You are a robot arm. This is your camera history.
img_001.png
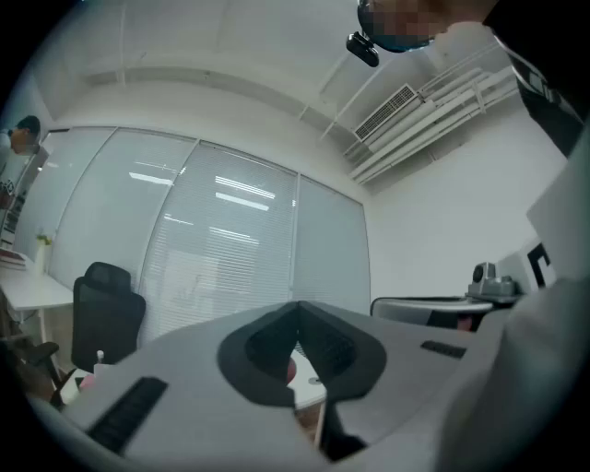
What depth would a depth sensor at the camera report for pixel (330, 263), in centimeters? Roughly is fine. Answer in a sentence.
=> Measured from the camera, pixel (330, 263) is 127 cm away.
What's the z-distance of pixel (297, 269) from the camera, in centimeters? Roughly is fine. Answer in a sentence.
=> Pixel (297, 269) has a depth from the camera of 110 cm.
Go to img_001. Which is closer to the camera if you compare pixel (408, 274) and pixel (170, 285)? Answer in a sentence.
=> Between pixel (408, 274) and pixel (170, 285), the one more in the foreground is pixel (170, 285).
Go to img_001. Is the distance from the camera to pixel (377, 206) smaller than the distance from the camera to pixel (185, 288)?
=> Nope.
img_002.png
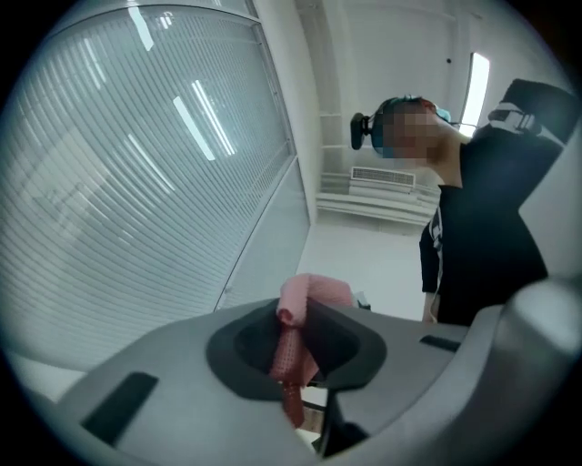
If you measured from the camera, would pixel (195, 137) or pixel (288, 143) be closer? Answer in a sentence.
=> Comparing how far pixel (195, 137) and pixel (288, 143) are from the camera, the nearer is pixel (195, 137).
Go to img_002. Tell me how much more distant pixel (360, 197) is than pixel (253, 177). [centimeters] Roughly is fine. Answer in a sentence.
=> Measured from the camera, pixel (360, 197) sits behind pixel (253, 177) by 102 cm.
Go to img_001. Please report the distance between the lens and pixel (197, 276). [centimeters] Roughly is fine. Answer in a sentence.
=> From the lens, pixel (197, 276) is about 78 cm away.
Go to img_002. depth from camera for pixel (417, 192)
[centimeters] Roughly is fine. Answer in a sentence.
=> The distance from the camera to pixel (417, 192) is 146 cm.
